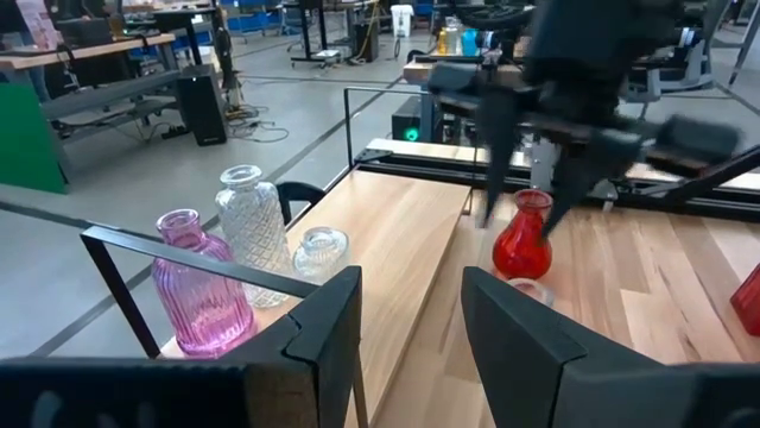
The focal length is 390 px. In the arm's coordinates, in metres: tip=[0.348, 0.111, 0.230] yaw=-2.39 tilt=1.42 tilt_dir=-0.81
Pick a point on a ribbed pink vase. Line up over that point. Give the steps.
Ribbed pink vase: pixel (209, 310)
Spot straight below the gripper: below the image
Error right in the image ≈ -0.153 m
Error up in the image ≈ 0.143 m
Image right, in the arm's axes = (cos(yaw), sin(yaw)) = (cos(-2.39), sin(-2.39)) = (-0.731, -0.683)
Image up, in the arm's axes = (-sin(yaw), cos(yaw)) = (0.683, -0.731)
Move = error right × image right + error up × image up = -0.153 × (-0.731, -0.683) + 0.143 × (0.683, -0.731) = (0.210, 0.000) m
Goal = tip + move = (0.348, 0.111) + (0.210, 0.000) = (0.558, 0.111) m
Length of the move = √(0.210² + 0.000²) = 0.210 m
Lined up before moving (within 0.02 m)? 0.210 ≥ 0.02, so no
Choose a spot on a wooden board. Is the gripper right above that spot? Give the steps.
Wooden board: pixel (394, 213)
Spot straight below the gripper: below the image
Error right in the image ≈ -0.003 m
Error up in the image ≈ 0.375 m
Image right, in the arm's axes = (cos(yaw), sin(yaw)) = (cos(-2.39), sin(-2.39)) = (-0.731, -0.683)
Image up, in the arm's axes = (-sin(yaw), cos(yaw)) = (0.683, -0.731)
Move = error right × image right + error up × image up = -0.003 × (-0.731, -0.683) + 0.375 × (0.683, -0.731) = (0.258, -0.272) m
Goal = tip + move = (0.348, 0.111) + (0.258, -0.272) = (0.606, -0.161) m
Length of the move = √(0.258² + (-0.272)²) = 0.375 m
Lined up (within 0.02 m)? 0.375 ≥ 0.02, so no
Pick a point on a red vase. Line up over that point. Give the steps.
Red vase: pixel (520, 247)
Spot straight below the gripper: below the image
Error right in the image ≈ 0.141 m
Error up in the image ≈ 0.288 m
Image right, in the arm's axes = (cos(yaw), sin(yaw)) = (cos(-2.39), sin(-2.39)) = (-0.731, -0.683)
Image up, in the arm's axes = (-sin(yaw), cos(yaw)) = (0.683, -0.731)
Move = error right × image right + error up × image up = 0.141 × (-0.731, -0.683) + 0.288 × (0.683, -0.731) = (0.094, -0.307) m
Goal = tip + move = (0.348, 0.111) + (0.094, -0.307) = (0.442, -0.196) m
Length of the move = √(0.094² + (-0.307)²) = 0.321 m
Lined up before moving (within 0.02 m)? 0.321 ≥ 0.02, so no
